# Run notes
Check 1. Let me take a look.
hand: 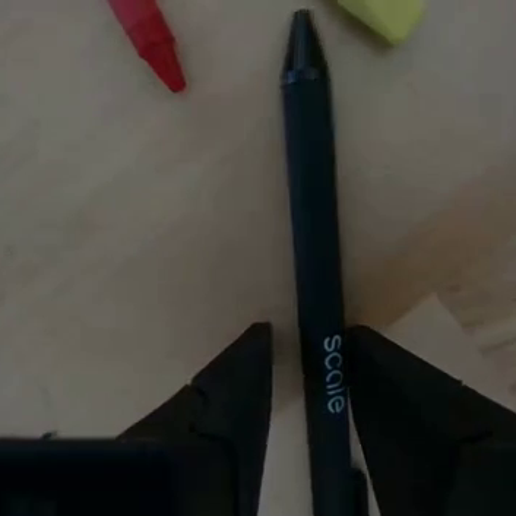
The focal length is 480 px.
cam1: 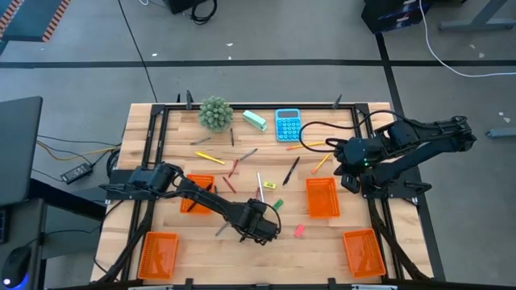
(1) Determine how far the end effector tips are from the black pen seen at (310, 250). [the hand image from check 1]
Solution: approximately 1.2 inches
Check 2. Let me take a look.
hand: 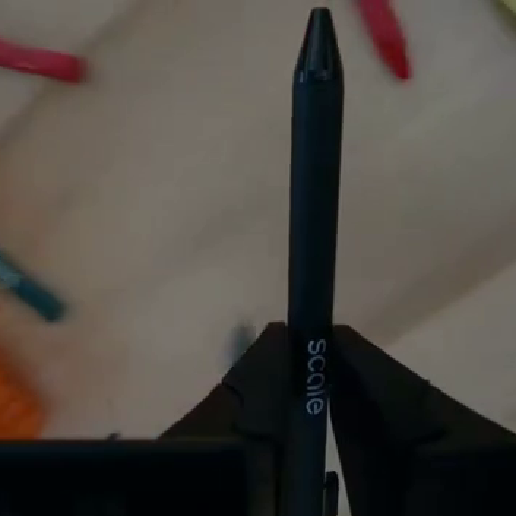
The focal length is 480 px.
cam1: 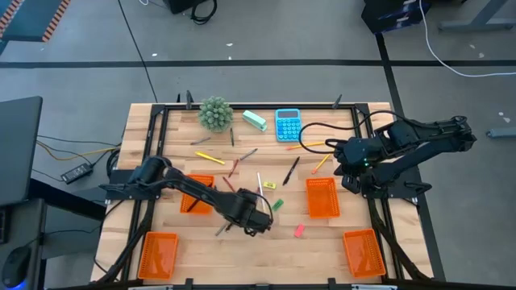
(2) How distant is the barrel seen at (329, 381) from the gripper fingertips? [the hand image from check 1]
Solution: approximately 0.6 inches
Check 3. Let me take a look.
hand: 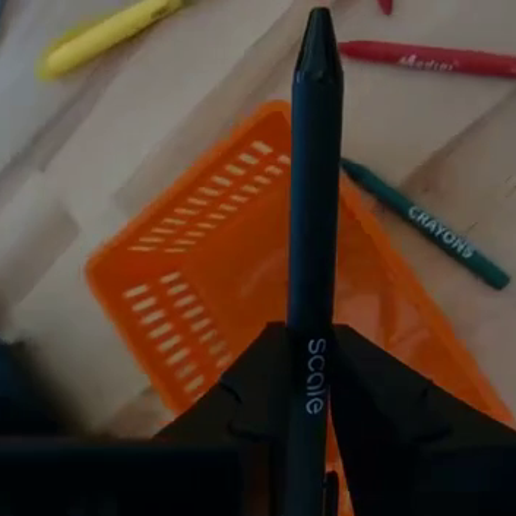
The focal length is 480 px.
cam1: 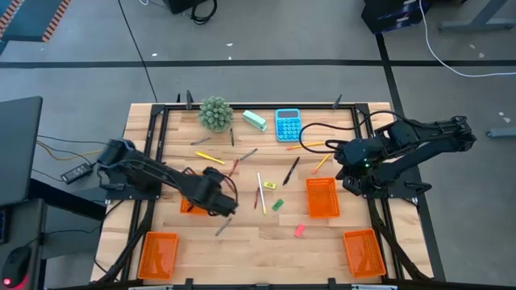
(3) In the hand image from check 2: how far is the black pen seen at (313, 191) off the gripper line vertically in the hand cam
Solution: up by 1.5 inches
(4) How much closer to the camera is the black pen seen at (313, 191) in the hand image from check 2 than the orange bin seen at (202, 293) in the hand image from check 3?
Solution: 6.2 inches
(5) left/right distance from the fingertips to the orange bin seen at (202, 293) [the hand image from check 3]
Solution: left by 1.8 inches
